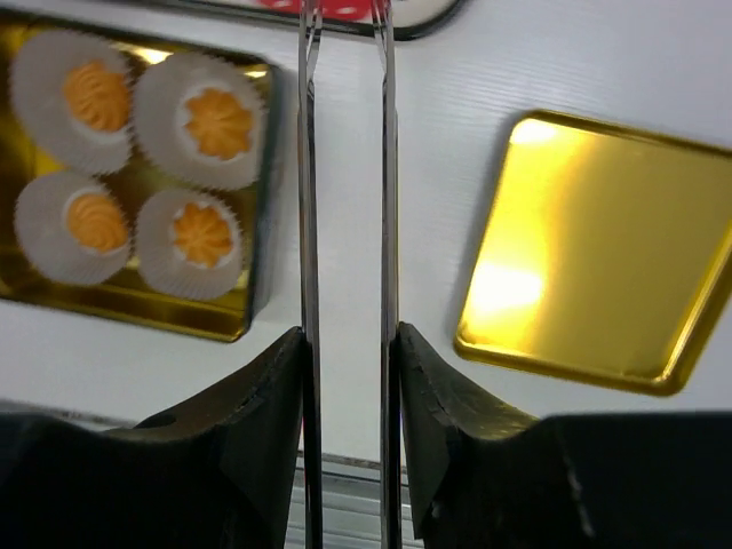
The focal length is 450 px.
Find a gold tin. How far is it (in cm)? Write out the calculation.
Pixel: (149, 311)
Edge pixels: (115, 319), (145, 35)
Size in pixels = √((145 - 115)² + (319 - 35)²) = 286 px
Physical size ≈ 17.0 cm
Depth = focal length × physical size / size in pixels = 450 × 17.0 / 286 = 26.7 cm
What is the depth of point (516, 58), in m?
0.272
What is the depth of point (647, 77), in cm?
27.2
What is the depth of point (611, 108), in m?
0.278
